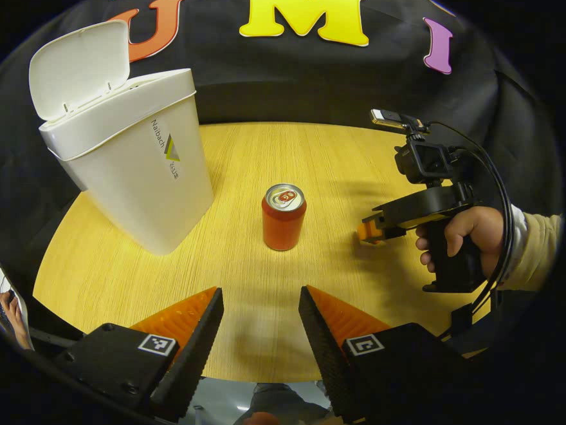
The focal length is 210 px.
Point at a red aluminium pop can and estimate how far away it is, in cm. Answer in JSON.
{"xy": [283, 201], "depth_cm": 26.3}
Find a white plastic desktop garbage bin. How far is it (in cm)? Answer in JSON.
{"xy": [120, 129], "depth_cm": 15.4}
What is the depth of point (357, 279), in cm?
29.3
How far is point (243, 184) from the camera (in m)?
0.44
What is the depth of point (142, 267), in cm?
30.3
